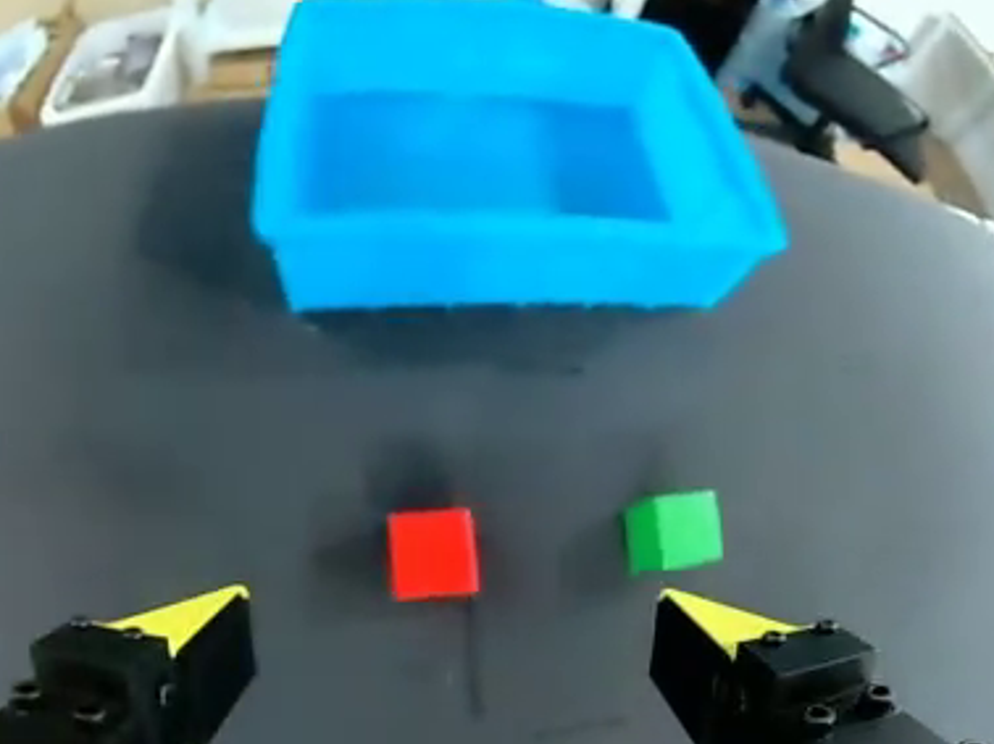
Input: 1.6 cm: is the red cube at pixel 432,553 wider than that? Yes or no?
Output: yes
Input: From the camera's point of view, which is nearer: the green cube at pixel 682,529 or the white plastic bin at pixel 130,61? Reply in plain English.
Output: That's the green cube.
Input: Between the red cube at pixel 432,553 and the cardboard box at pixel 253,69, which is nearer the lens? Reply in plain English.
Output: the red cube
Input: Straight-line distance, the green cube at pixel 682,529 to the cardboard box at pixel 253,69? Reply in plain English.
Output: They're about 153.6 cm apart.
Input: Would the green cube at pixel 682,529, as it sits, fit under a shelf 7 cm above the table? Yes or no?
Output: yes
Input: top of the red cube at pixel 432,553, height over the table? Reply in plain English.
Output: Its top is 2.8 cm up.
